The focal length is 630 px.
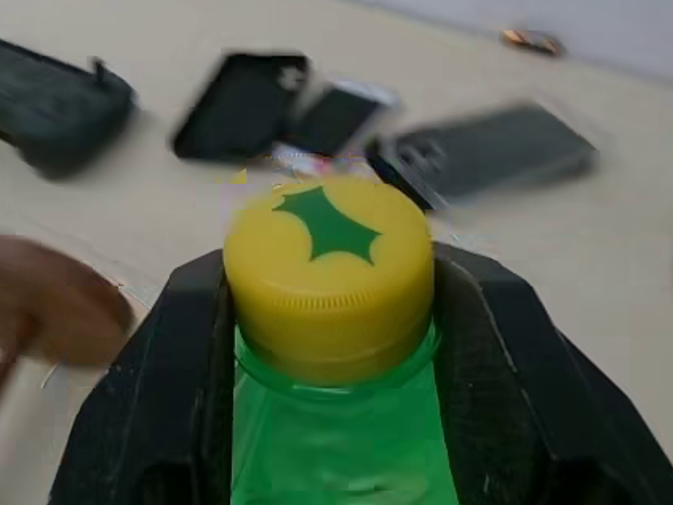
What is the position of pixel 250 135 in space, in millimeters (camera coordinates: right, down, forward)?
(-58, -79, 414)

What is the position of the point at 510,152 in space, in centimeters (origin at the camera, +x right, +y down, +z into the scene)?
(11.5, -6.7, 43.0)

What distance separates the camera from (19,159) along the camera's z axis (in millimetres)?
384

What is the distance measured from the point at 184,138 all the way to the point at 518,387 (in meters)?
0.377

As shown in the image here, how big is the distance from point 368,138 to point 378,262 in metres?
0.359

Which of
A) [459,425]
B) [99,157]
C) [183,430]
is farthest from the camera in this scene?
[99,157]

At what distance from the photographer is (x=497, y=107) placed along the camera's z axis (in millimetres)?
476

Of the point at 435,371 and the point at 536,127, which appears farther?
the point at 536,127

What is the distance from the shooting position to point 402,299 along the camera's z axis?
83 millimetres

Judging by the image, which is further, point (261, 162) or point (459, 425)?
point (261, 162)

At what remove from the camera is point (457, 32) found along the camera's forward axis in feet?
1.876

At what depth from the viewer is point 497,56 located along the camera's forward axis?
544 millimetres

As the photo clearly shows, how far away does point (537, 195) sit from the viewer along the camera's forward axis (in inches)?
16.15

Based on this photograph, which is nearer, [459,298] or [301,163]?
[459,298]

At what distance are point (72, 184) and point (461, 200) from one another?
24.1 cm

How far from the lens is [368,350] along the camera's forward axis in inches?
3.33

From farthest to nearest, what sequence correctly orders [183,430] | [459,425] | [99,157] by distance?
[99,157]
[459,425]
[183,430]

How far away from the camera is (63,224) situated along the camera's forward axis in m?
0.348

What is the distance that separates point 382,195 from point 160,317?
3.7 centimetres

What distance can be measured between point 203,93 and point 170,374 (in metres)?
0.406

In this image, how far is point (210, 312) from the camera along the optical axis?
0.251 ft

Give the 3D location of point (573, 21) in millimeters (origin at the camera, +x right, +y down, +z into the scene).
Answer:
(195, -192, 530)

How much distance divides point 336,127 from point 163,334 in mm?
380
